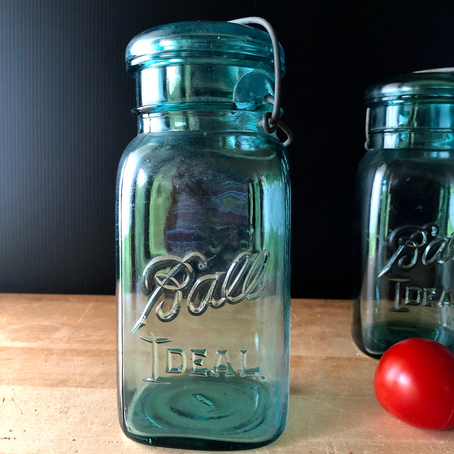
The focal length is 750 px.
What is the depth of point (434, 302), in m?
0.536
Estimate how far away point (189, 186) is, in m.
0.405
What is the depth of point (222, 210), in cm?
40.5
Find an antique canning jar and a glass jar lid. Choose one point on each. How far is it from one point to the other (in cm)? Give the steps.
Antique canning jar: at (202, 244), depth: about 40.8 cm
Glass jar lid: at (201, 46), depth: about 39.2 cm
Difference in the image plane: about 10.4 cm
Depth difference = 40.8 - 39.2 = 1.6 cm
Straight-line distance = sqrt(difference in the image plane^2 + depth difference^2) = sqrt(10.4^2 + 1.6^2) = 10.5 cm
